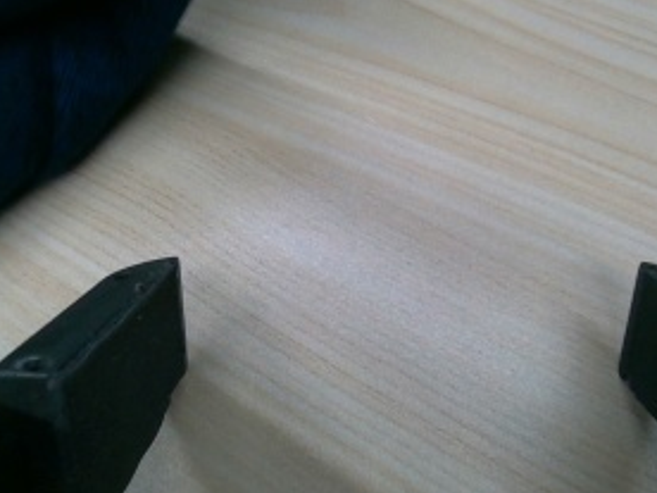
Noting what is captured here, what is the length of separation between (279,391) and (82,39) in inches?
3.57

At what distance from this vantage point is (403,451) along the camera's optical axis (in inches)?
3.75

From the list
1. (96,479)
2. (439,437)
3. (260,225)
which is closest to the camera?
(96,479)

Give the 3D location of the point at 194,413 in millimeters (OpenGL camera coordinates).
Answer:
(-26, -32, -100)

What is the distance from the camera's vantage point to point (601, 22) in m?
0.145

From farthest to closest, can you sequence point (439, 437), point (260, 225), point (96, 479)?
point (260, 225) > point (439, 437) > point (96, 479)

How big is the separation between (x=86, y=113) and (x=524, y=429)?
0.118 metres

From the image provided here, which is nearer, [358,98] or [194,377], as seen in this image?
[194,377]

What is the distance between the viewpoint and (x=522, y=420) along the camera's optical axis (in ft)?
0.317

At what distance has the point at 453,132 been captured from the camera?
0.422ft

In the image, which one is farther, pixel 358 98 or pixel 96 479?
pixel 358 98

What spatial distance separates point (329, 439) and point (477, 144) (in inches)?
3.05

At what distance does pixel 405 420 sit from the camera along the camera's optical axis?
9.8 cm

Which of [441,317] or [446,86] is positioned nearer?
[441,317]

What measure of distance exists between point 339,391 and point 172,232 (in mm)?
52

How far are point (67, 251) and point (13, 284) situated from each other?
0.013 meters

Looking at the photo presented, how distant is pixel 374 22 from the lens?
148 mm

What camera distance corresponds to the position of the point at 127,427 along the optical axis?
0.225 ft

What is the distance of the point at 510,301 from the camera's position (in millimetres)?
107

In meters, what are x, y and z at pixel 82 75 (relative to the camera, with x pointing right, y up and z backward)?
(-0.056, 0.039, -0.120)

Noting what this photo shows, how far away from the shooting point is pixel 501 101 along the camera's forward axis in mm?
133

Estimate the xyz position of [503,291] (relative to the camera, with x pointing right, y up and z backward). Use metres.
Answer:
(0.037, -0.010, -0.109)

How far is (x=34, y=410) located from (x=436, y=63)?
12.4 centimetres
